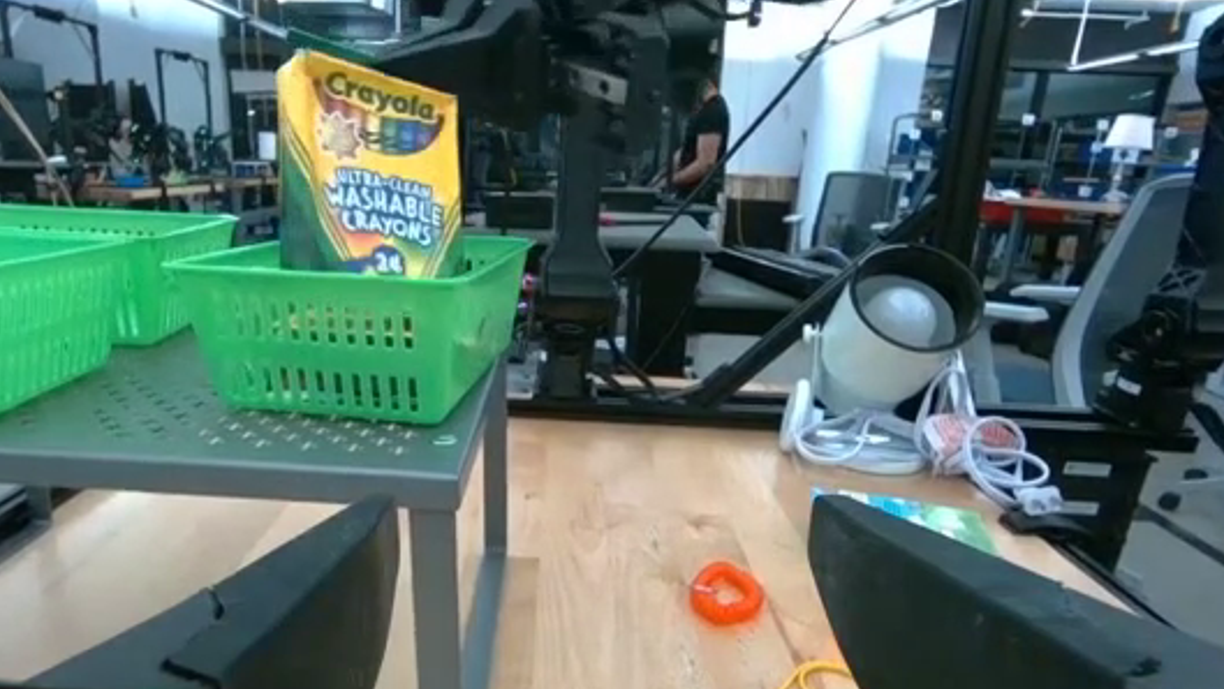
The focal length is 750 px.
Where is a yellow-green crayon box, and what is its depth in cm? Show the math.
Pixel: (371, 160)
Edges: (283, 164), (456, 164)
Span in pixels = 456 - 283 = 173 px
Physical span ≈ 7.4 cm
Depth = focal length * physical span / span in pixels = 750 * 7.4 / 173 = 32.1 cm
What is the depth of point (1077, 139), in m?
4.399
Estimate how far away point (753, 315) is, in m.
1.152
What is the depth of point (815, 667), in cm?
39.7
